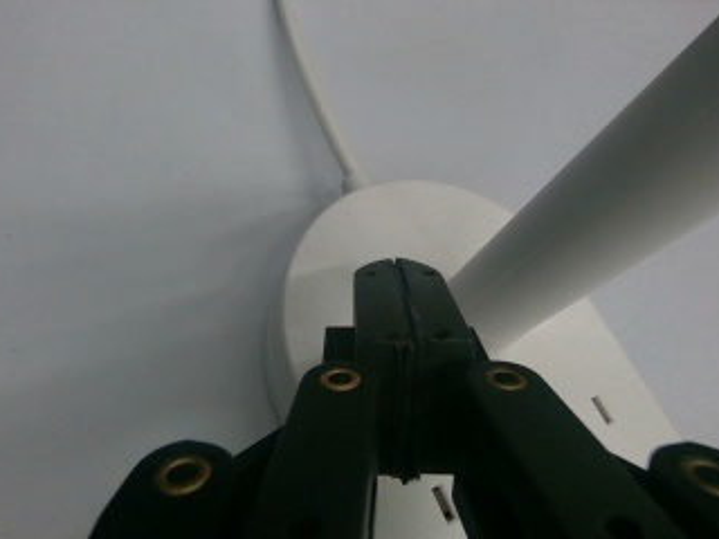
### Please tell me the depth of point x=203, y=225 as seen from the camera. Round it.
Somewhere near 6 inches.

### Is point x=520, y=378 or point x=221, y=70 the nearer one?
Point x=520, y=378 is closer.

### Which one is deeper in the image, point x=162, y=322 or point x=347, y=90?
I think point x=347, y=90.

